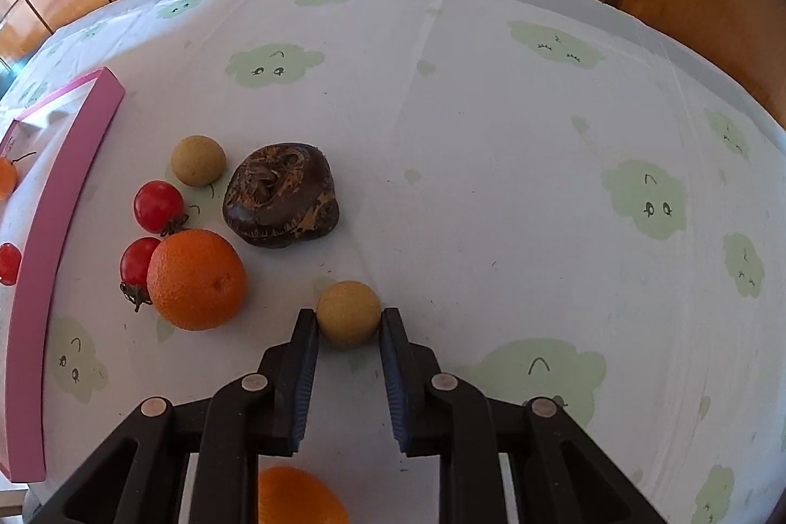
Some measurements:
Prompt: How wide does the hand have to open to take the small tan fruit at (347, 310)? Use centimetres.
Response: Approx. 2.3 cm.

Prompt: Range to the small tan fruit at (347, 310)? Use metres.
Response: Approx. 0.109 m.

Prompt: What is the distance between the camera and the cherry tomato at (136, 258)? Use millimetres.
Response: Approx. 124 mm.

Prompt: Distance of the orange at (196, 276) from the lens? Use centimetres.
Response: Approx. 10.8 cm.

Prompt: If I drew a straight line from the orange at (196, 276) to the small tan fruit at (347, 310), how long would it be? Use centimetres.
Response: Approx. 5.4 cm.

